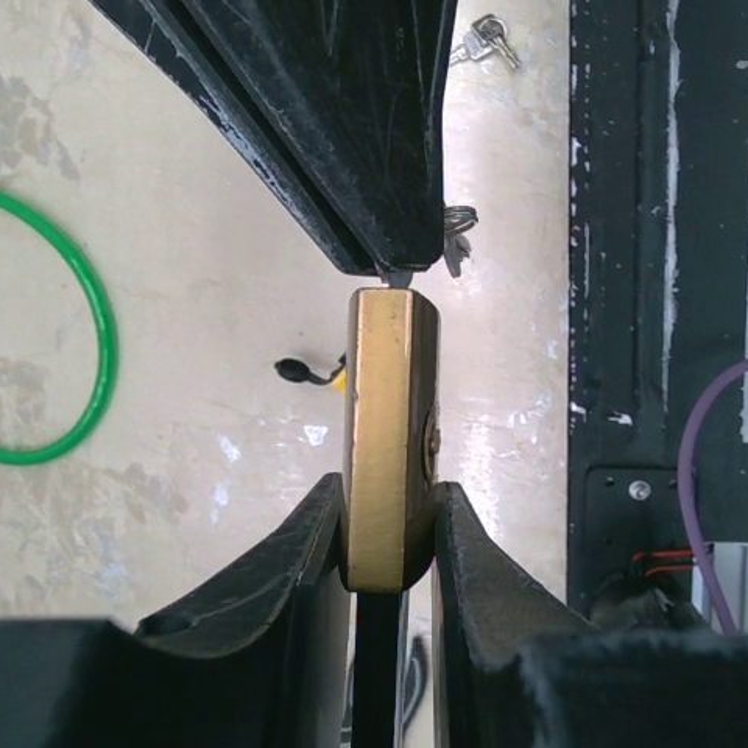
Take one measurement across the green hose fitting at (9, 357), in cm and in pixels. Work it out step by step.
Real size ≈ 20.8 cm
Endpoints: (9, 195), (9, 463)
Size in the image = 463 − 195 = 268 px
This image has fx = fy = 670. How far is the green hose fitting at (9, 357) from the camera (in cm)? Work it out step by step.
Distance = focal length × real size ÷ size in the image = 670 × 20.8 ÷ 268 = 52.0 cm
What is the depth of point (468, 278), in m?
0.457
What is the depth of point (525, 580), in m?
0.088
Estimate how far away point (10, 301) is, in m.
0.524
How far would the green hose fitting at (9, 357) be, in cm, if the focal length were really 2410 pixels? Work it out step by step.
Distance = focal length × real size ÷ size in the image = 2410 × 20.8 ÷ 268 = 187.0 cm
